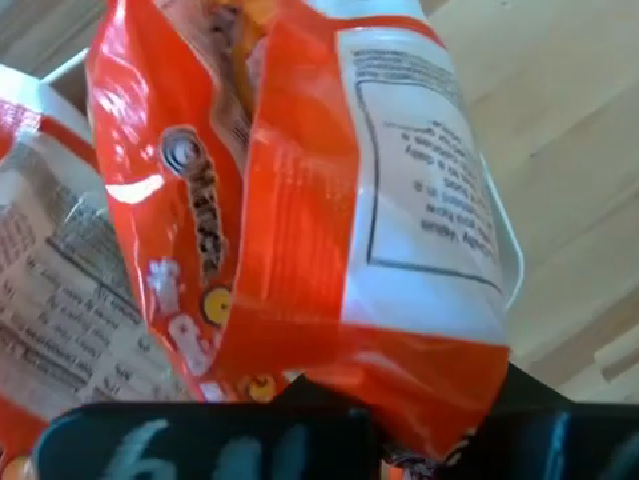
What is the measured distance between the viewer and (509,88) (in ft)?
0.627

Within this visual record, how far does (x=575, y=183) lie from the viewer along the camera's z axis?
222 millimetres

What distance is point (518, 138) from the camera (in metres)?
0.204

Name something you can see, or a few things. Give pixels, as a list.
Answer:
- red-orange packet (292, 212)

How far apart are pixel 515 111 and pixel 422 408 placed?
17.9 cm

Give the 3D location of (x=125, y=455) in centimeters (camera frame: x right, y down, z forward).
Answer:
(-1.6, 1.8, 3.7)

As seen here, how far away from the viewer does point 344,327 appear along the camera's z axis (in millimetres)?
64

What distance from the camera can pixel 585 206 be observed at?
0.230 metres

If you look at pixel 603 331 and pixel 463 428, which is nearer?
pixel 463 428

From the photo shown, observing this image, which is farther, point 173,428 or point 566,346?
point 566,346

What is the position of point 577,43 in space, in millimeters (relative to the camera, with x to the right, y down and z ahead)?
(117, -90, 185)

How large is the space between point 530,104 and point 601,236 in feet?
0.343

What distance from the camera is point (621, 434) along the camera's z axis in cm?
3.3

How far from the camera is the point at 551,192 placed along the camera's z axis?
0.730 feet

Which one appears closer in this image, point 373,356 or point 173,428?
point 173,428

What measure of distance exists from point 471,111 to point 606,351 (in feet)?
0.739

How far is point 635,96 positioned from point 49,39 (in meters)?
0.258

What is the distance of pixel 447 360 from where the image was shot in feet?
0.199
